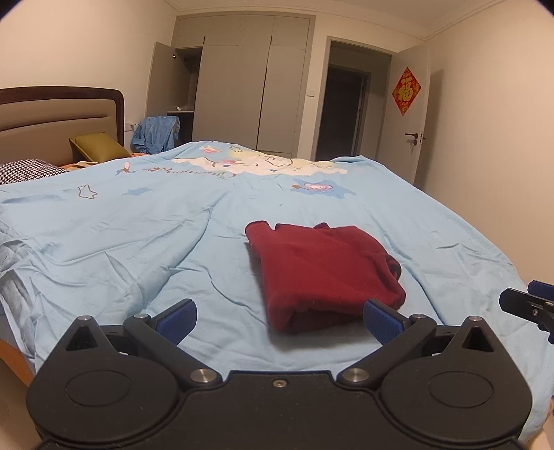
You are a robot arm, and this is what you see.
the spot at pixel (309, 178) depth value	3.8 ft.
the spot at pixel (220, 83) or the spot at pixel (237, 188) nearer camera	The spot at pixel (237, 188).
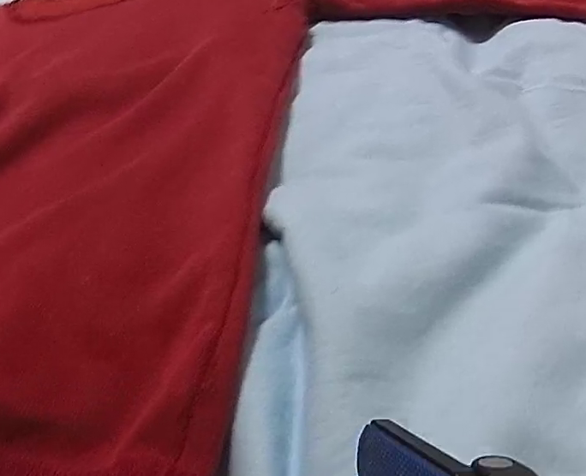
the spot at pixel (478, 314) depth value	0.6 ft.
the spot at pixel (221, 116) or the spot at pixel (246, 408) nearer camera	The spot at pixel (246, 408).
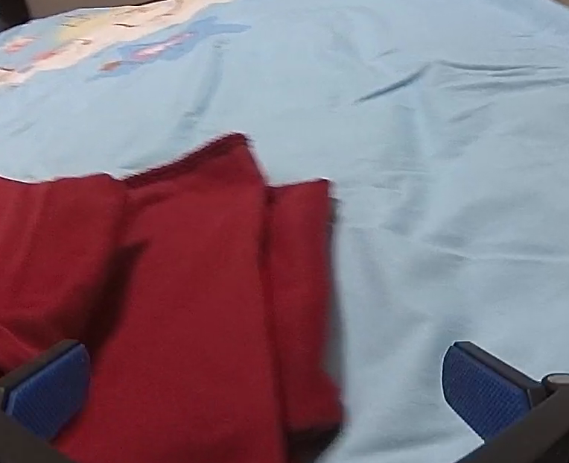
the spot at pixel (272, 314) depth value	0.8 ft.
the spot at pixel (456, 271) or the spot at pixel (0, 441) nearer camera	The spot at pixel (0, 441).
